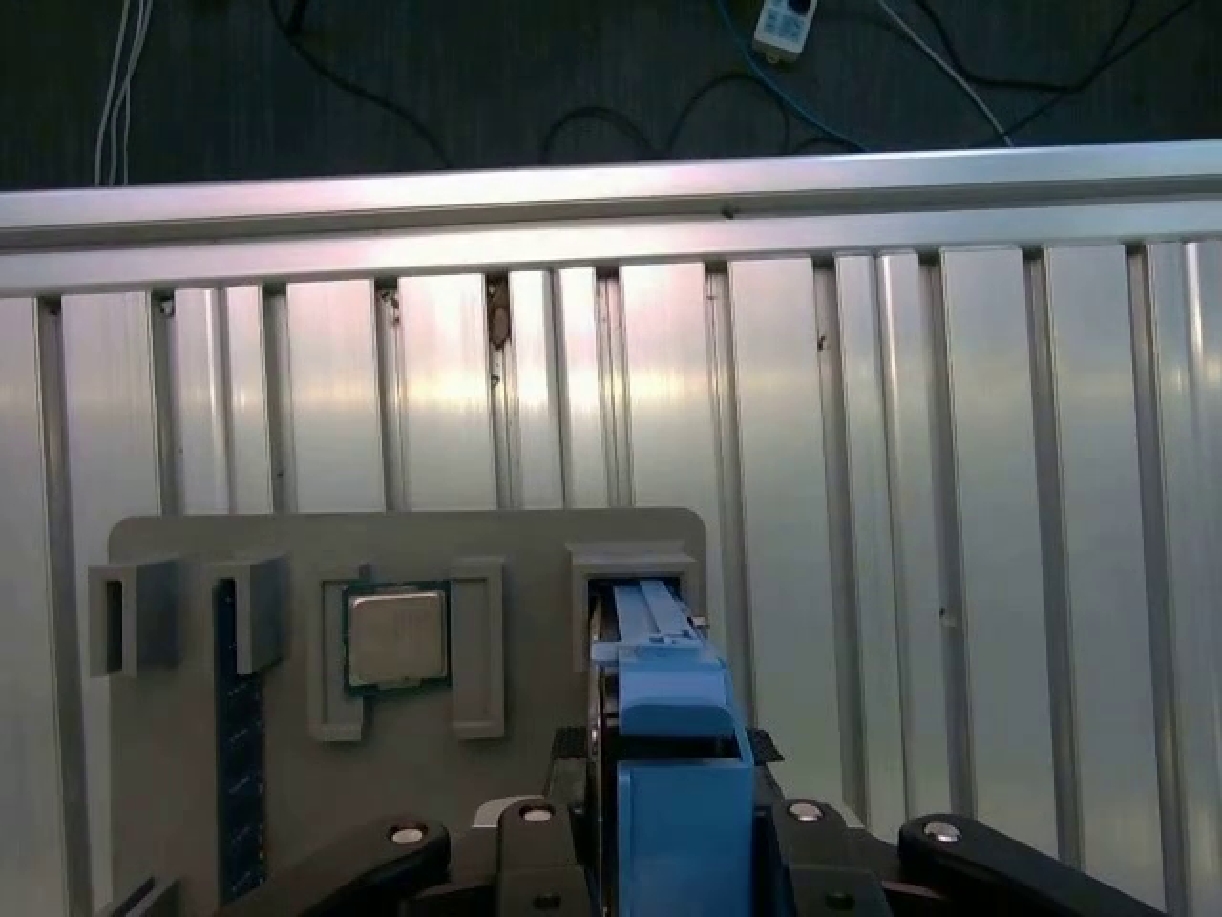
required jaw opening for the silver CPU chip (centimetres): 3.2
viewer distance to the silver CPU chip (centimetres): 25.0
